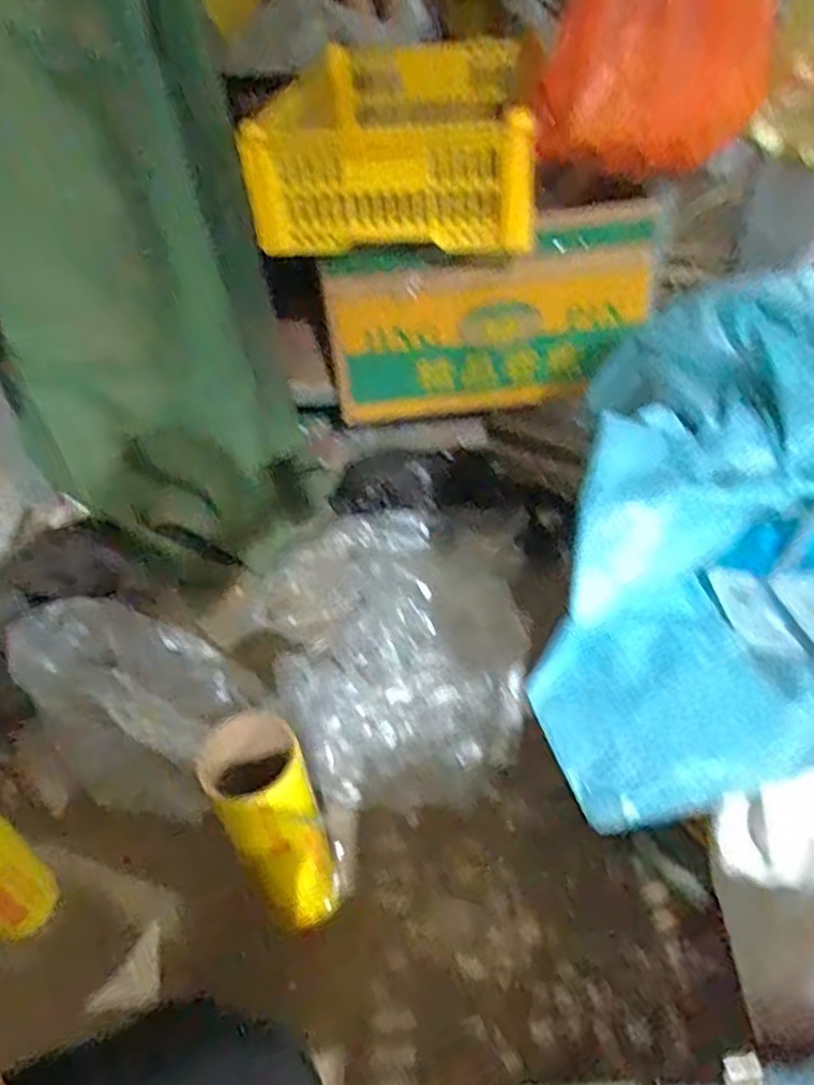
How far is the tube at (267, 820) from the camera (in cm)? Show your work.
Endpoints: (225, 720), (329, 920)
Physical size ≈ 22.3 cm
Size in the image = √((329 − 225)² + (920 − 720)²) = 225 px
Focal length ≈ 740 px
Distance = focal length × physical size ÷ size in the image = 740 × 22.3 ÷ 225 = 73.3 cm
